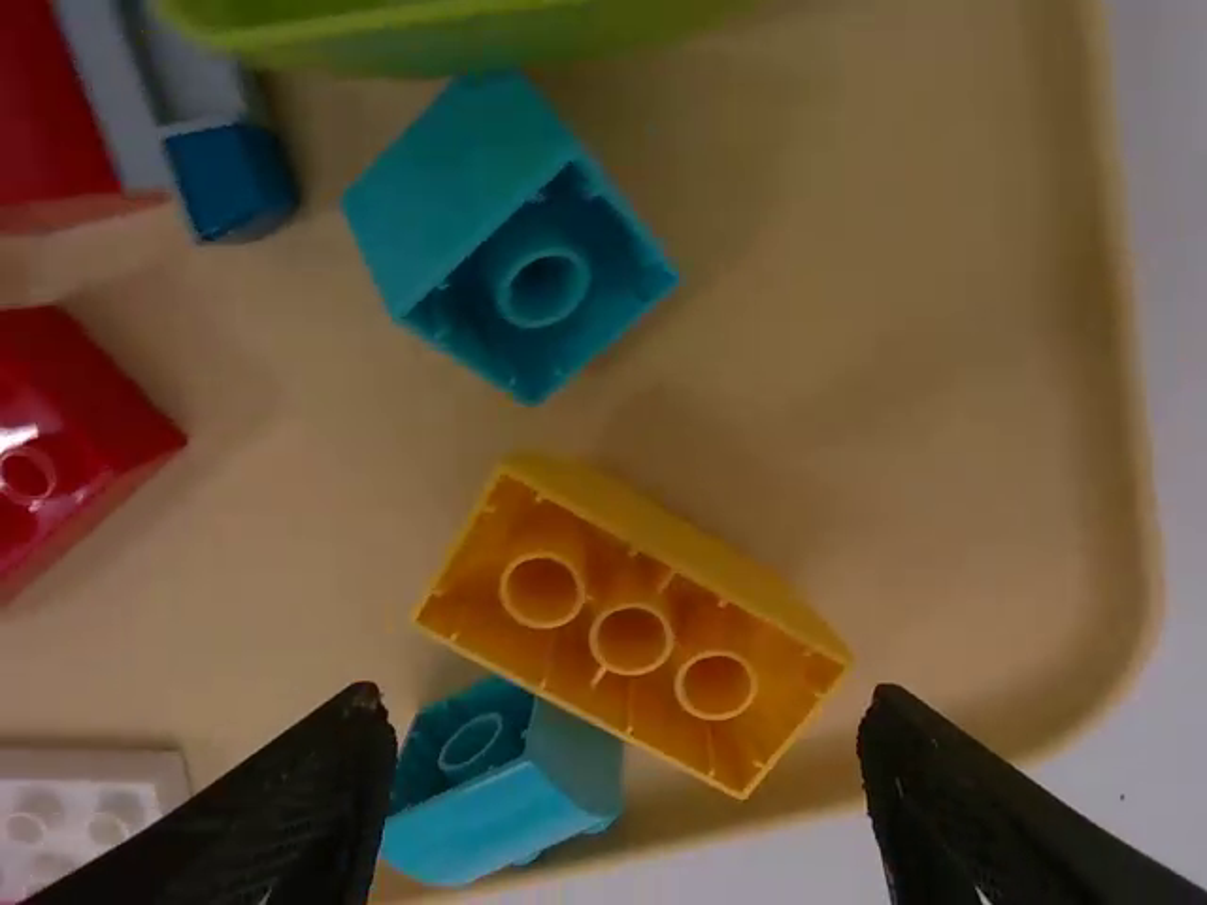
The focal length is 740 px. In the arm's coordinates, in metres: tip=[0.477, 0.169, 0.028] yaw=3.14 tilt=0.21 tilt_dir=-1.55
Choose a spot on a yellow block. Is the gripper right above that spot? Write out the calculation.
Yellow block: pixel (636, 625)
Where the gripper would land: (623, 653)
Offset right in the image: about 0.002 m
Offset up in the image: about 0.003 m
Image right, in the arm's axes = (cos(yaw), sin(yaw)) = (cos(3.14), sin(3.14)) = (-1.000, 0.002)
Image up, in the arm's axes = (-sin(yaw), cos(yaw)) = (-0.002, -1.000)
Move = offset right * image right + offset up * image up = 0.002 * (-1.000, 0.002) + 0.003 * (-0.002, -1.000) = (-0.002, -0.003) m
Target = tip + move = (0.477, 0.169) + (-0.002, -0.003) = (0.475, 0.166) m
Distance to move = sqrt((-0.002)^2 + (-0.003)^2) = 0.004 m
Lined up (within 0.02 m)? 0.004 < 0.02, so yes
